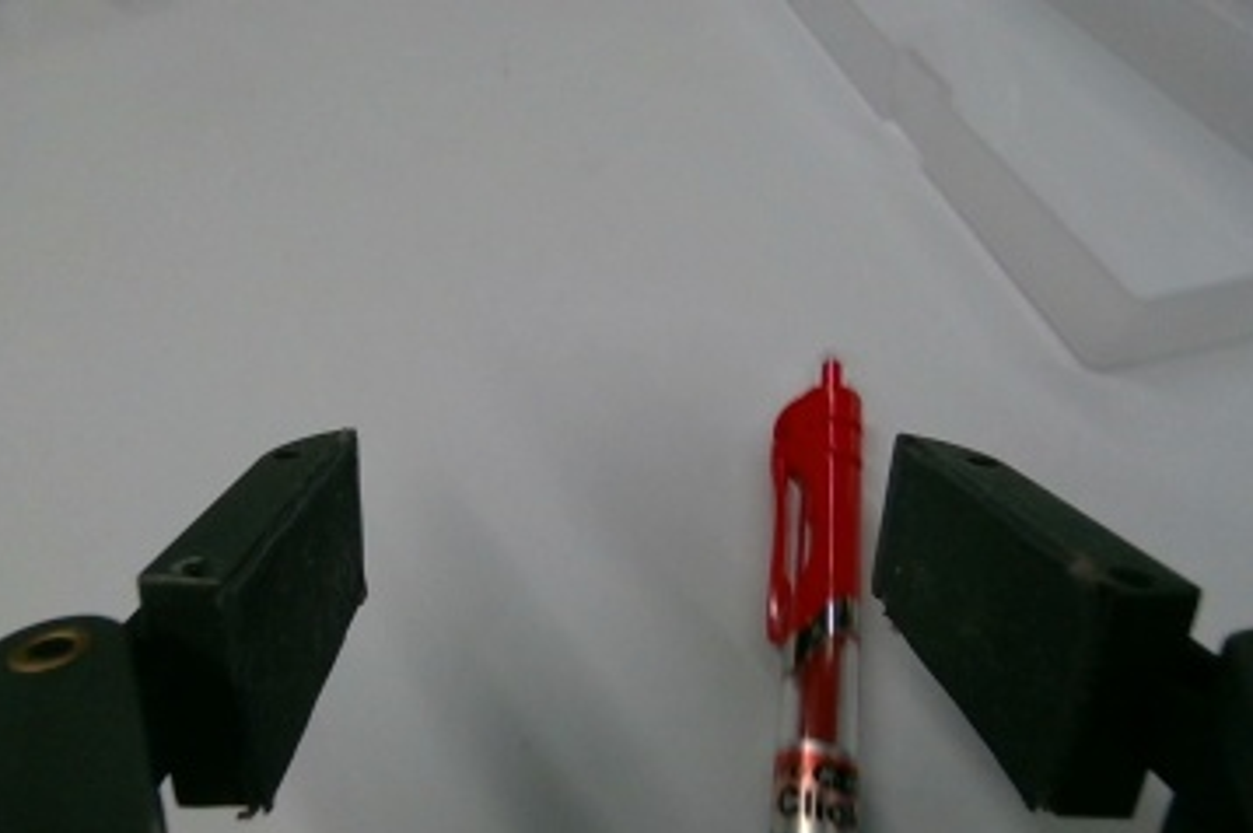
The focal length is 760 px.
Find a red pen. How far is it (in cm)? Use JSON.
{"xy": [817, 432], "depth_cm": 14.5}
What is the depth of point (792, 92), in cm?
21.8
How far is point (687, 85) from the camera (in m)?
0.23
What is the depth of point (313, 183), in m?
0.23
